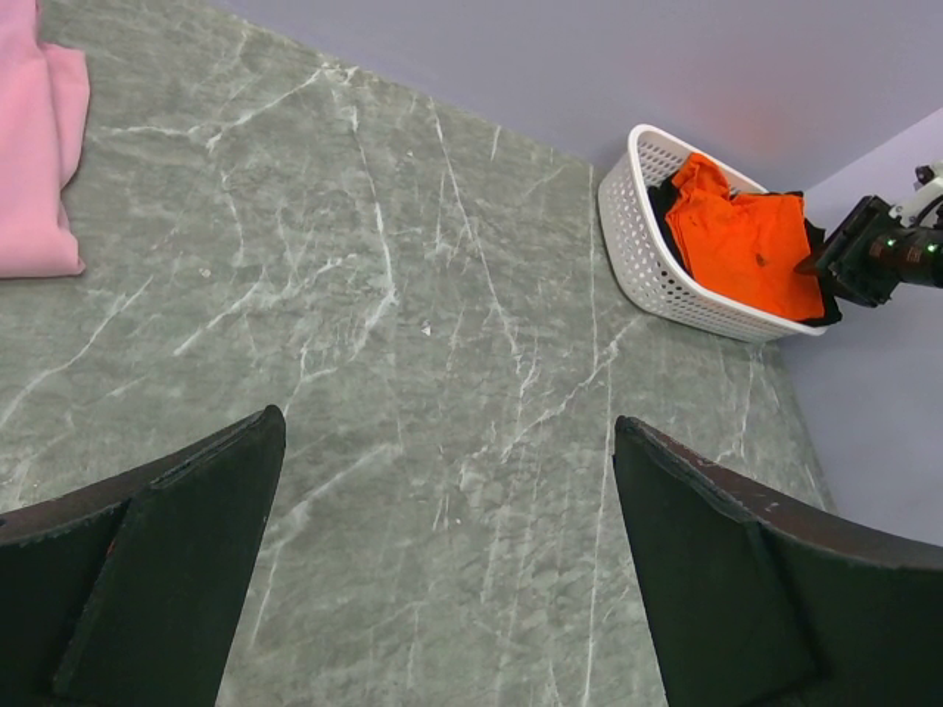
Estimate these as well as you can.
How much reach is still needed along the approach axis to get level with the pink shirt at pixel (33, 148)? -> Around 0.231 m forward.
Tell me if the pink shirt at pixel (33, 148) is further right than the fingers. Answer yes or no. -> no
